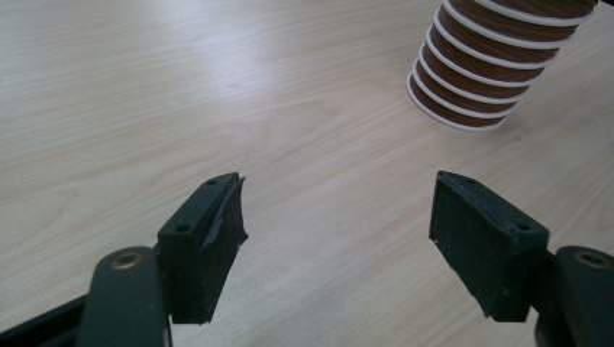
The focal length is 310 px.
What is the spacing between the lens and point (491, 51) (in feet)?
0.647

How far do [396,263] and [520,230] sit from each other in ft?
0.362

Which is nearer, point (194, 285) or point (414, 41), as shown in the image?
point (194, 285)

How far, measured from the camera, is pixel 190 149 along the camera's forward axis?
7.99 inches

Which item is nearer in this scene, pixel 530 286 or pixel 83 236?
pixel 530 286

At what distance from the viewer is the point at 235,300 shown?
150 millimetres

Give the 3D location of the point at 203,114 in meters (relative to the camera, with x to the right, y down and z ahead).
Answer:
(-0.073, -0.041, 0.223)

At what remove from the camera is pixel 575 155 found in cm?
24.3

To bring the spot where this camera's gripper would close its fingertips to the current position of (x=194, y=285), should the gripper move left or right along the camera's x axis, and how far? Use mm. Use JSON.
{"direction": "left", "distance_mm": 35}

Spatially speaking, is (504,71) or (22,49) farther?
(22,49)

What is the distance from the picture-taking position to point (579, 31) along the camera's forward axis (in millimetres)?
389

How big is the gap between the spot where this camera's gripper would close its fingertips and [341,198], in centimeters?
8.1

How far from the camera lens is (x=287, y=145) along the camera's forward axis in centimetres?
21.4

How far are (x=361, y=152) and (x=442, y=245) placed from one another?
0.128m

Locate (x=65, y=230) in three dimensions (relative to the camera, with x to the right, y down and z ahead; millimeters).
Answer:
(-124, 30, 161)

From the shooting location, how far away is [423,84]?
24.5 centimetres

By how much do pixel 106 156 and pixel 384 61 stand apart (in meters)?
0.242

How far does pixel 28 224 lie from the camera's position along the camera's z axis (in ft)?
0.526

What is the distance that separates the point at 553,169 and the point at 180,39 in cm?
32.2

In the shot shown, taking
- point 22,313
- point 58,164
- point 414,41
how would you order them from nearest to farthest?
point 22,313 < point 58,164 < point 414,41

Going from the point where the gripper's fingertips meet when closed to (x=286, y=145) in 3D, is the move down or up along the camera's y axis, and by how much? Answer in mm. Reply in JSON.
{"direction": "up", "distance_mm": 26}

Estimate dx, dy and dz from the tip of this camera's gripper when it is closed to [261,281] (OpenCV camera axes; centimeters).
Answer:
(-3.3, 4.8, 4.4)

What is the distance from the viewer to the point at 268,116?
0.756ft

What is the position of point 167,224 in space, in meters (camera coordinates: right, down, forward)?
(-0.031, 0.012, 0.070)

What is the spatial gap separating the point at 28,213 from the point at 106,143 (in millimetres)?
56

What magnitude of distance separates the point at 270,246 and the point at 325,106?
124 mm

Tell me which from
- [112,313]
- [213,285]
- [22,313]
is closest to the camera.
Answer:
[112,313]
